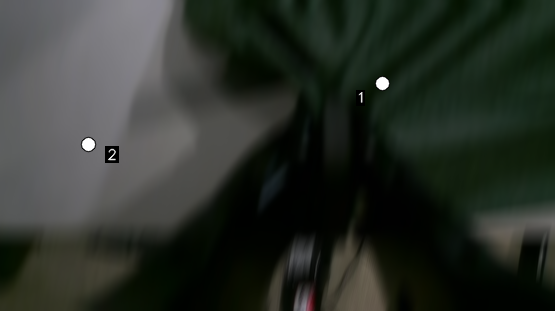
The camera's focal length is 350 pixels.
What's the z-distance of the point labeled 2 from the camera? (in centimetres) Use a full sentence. The distance from the camera to the point labeled 2 comes out to 12.7 centimeters.
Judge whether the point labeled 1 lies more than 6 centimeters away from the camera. yes
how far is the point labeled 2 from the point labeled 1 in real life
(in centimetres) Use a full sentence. As the crow flies, the point labeled 1 to the point labeled 2 is 10.5 centimeters.
